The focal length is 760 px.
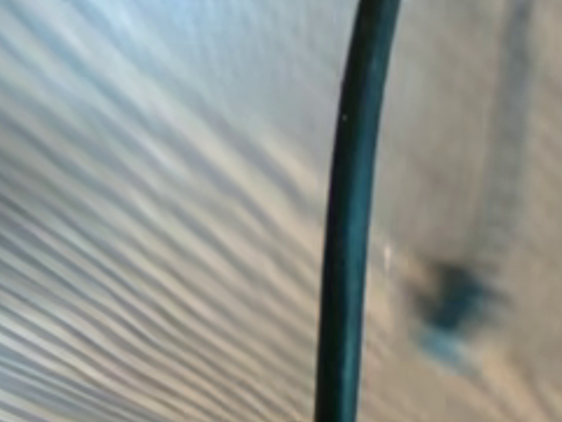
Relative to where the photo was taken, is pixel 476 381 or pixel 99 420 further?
pixel 476 381

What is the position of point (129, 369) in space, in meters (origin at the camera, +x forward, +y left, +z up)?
(0.185, 0.036, -0.038)

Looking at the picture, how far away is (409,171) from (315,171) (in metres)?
0.03

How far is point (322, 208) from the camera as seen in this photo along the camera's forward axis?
7.51 inches

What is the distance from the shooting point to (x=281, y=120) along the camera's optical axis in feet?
0.57

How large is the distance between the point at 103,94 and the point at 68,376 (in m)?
0.07

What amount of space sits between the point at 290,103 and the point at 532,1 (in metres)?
0.07

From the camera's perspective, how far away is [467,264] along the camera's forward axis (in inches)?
8.72

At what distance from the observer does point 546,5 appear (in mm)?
196

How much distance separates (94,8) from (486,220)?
0.13 meters

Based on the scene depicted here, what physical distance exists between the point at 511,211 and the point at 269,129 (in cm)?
8.7

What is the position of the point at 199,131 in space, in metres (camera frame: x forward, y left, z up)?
(0.167, 0.017, 0.017)

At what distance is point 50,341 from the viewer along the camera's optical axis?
173 millimetres

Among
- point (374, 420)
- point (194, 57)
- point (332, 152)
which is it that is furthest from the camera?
point (374, 420)

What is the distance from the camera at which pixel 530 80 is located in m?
0.20

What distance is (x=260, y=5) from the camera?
0.16 m

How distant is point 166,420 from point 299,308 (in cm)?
4.4

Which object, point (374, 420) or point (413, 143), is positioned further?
point (374, 420)

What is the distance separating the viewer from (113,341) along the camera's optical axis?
18.0 centimetres

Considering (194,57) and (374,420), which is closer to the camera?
(194,57)

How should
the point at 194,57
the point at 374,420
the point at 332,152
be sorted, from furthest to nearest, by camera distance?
the point at 374,420, the point at 332,152, the point at 194,57

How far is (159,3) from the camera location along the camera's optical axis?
0.15 m

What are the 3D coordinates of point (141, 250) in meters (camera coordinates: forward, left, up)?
(0.173, 0.031, -0.009)
